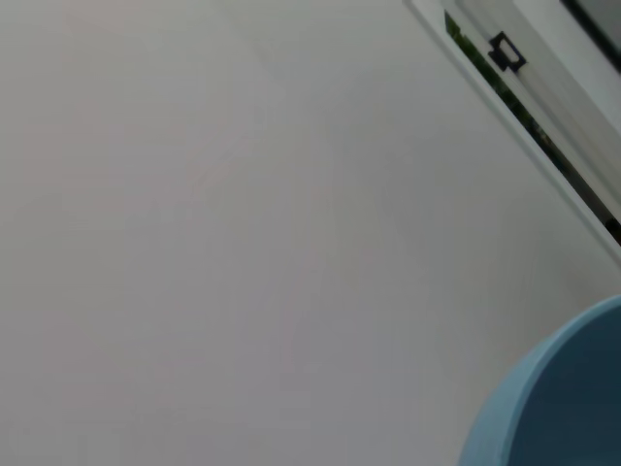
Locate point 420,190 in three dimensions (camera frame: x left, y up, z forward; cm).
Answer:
(-14.8, 5.7, 75.0)

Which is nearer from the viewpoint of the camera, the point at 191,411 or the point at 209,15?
the point at 191,411

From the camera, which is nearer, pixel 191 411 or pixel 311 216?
pixel 191 411

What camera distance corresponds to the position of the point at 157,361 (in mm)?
422

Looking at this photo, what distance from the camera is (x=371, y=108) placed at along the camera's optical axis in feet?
2.570

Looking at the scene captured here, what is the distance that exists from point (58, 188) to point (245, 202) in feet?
0.551

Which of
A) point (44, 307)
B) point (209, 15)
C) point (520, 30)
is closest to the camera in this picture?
point (44, 307)

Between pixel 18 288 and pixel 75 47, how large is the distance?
0.250 m

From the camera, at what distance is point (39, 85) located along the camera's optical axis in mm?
490

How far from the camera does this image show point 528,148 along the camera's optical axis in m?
1.042

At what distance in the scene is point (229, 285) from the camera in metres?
0.492

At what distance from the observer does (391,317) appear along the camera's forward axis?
57.6 centimetres

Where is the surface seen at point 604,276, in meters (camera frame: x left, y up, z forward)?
(-0.478, -0.065, 0.952)

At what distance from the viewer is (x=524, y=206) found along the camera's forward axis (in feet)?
2.975

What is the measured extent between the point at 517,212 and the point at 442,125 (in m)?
0.169

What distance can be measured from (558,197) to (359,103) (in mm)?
442

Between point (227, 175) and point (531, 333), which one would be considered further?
point (531, 333)

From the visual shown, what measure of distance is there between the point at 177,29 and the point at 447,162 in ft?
1.348

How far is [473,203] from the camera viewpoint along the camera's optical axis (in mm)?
813

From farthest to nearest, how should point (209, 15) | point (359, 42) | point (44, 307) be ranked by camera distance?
point (359, 42) → point (209, 15) → point (44, 307)

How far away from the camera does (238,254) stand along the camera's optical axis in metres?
0.517

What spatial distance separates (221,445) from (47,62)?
34.8 centimetres

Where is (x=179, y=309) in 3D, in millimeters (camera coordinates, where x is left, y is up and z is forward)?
(95, -57, 455)
